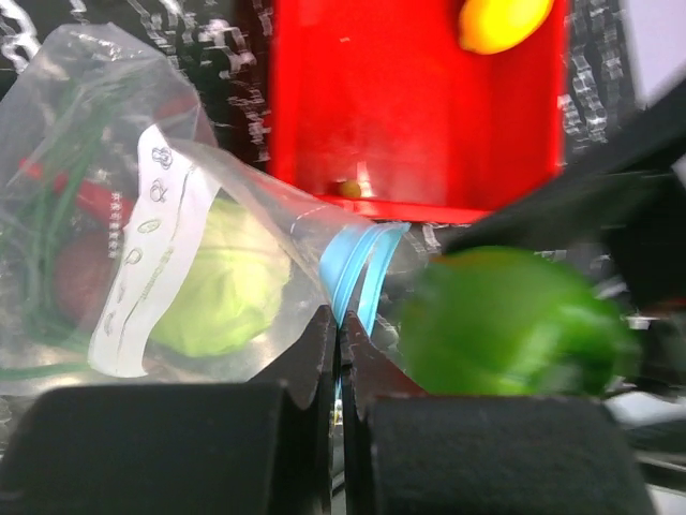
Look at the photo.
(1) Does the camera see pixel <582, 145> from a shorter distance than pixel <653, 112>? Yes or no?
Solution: no
